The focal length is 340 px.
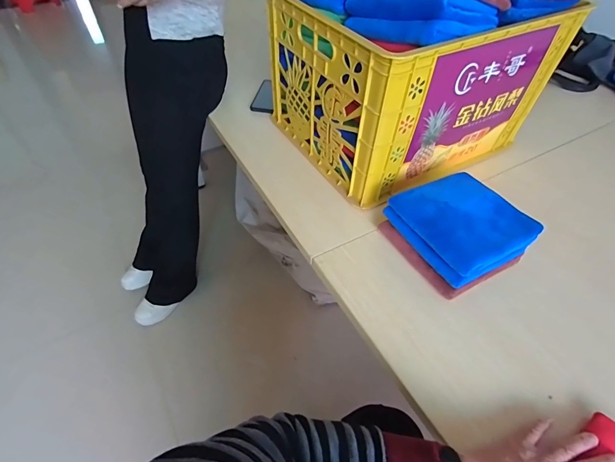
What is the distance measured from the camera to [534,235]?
21.45 inches

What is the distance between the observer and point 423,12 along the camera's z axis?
1.570 feet

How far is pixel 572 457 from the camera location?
38.2 cm

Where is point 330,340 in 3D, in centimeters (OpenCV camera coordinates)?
(8.5, 41.4, 129.1)

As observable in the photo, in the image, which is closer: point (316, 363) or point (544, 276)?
point (544, 276)

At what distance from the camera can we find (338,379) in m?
1.233

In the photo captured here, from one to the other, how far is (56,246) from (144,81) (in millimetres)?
1448

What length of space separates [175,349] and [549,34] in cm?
144.0

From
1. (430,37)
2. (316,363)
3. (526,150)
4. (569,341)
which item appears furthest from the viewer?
(316,363)

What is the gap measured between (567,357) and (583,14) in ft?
1.950

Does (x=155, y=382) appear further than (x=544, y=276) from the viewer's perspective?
Yes

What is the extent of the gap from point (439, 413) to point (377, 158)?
39.0cm

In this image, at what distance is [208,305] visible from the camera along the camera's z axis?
1400 mm

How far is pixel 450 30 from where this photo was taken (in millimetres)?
489

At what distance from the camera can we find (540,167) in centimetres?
78.9

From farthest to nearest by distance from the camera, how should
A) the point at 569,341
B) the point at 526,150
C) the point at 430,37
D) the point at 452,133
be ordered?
the point at 526,150 > the point at 452,133 > the point at 569,341 > the point at 430,37

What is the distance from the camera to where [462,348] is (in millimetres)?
501

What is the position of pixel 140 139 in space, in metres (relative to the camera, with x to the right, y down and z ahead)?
(-0.592, -0.321, 1.200)

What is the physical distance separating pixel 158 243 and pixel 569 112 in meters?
1.437

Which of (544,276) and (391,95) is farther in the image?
(544,276)

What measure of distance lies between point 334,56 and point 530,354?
0.552 meters

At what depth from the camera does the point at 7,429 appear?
4.630ft

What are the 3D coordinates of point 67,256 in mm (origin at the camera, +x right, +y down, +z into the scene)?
(-1424, 153, 1991)
